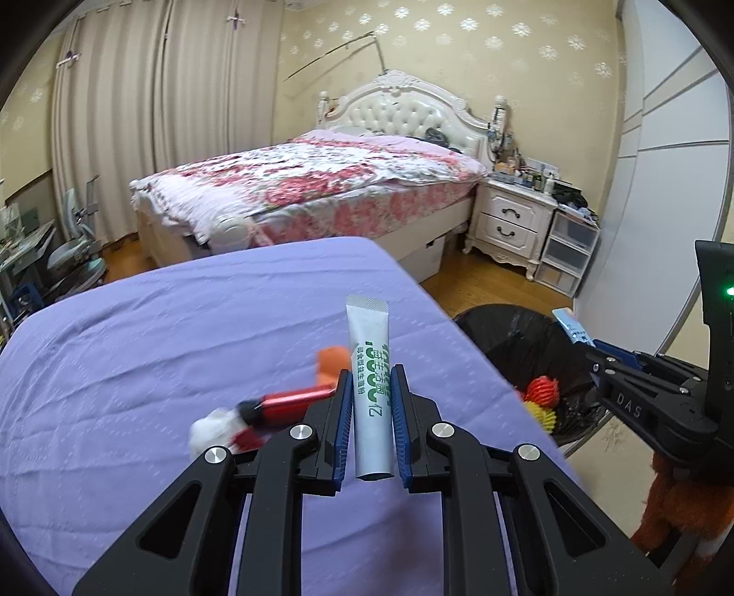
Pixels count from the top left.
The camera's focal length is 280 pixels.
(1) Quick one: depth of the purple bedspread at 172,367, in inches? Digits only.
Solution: 8
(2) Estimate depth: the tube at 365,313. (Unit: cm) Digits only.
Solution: 14
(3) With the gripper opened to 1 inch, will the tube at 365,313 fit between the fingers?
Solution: yep
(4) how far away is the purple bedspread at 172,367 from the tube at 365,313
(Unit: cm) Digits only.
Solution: 20
